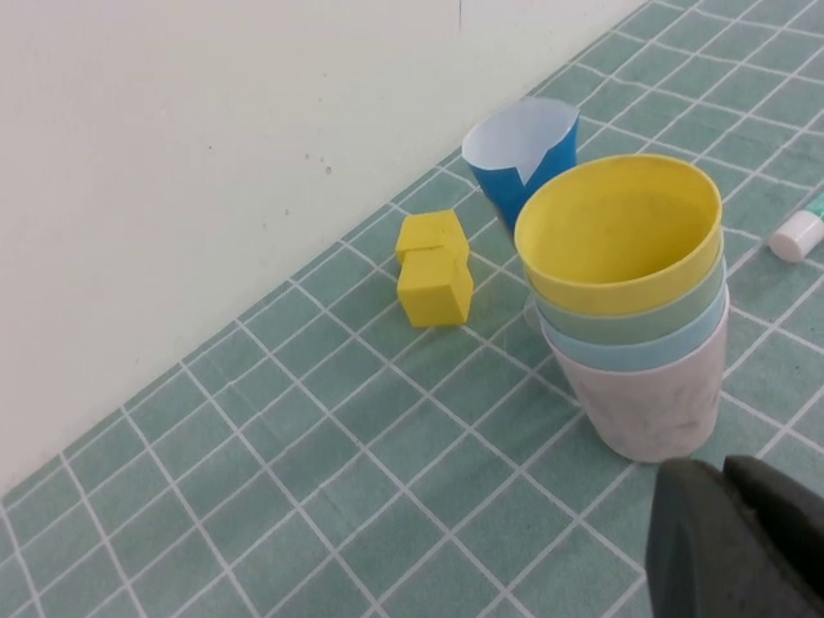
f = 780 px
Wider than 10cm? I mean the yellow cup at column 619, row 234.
no
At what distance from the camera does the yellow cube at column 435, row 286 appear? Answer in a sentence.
It's roughly 47.7cm from the lens.
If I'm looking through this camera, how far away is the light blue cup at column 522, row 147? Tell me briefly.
Around 39.7cm.
